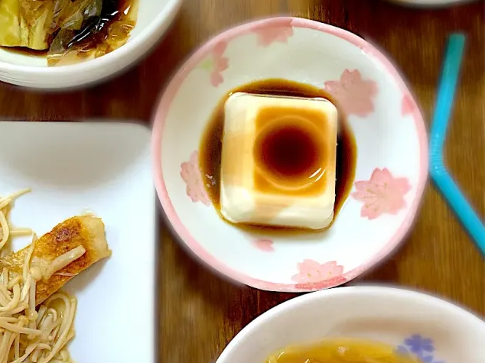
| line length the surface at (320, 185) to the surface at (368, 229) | 2.9cm |
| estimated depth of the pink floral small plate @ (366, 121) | 49.1cm |
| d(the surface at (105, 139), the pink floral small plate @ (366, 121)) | 12.0cm |
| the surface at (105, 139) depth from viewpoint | 49.0cm |
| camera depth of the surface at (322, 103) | 49.1cm |
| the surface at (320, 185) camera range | 48.2cm |
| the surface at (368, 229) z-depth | 47.6cm |
